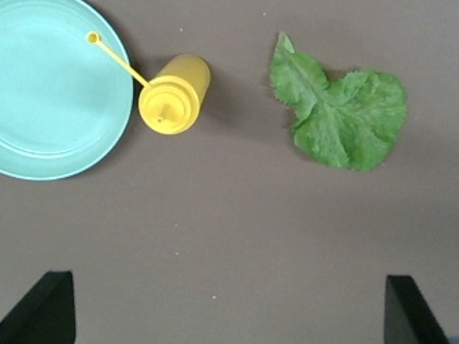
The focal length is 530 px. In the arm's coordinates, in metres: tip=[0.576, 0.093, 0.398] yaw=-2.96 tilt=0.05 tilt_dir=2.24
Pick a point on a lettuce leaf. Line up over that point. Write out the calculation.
Lettuce leaf: pixel (350, 122)
Going straight down, the gripper lands at: (246, 90)
Gap right in the picture ≈ 0.108 m
Gap up in the picture ≈ -0.035 m
Picture right, in the arm's axes = (cos(yaw), sin(yaw)) = (cos(-2.96), sin(-2.96)) = (-0.984, -0.181)
Picture up, in the arm's axes = (-sin(yaw), cos(yaw)) = (0.181, -0.984)
Move = gap right × picture right + gap up × picture up = 0.108 × (-0.984, -0.181) + (-0.035) × (0.181, -0.984) = (-0.113, 0.015) m
New position = tip + move = (0.576, 0.093) + (-0.113, 0.015) = (0.463, 0.108) m
Distance to move = √((-0.113)² + 0.015²) = 0.114 m
Lined up to begin with (within 0.02 m)? 0.114 ≥ 0.02, so no
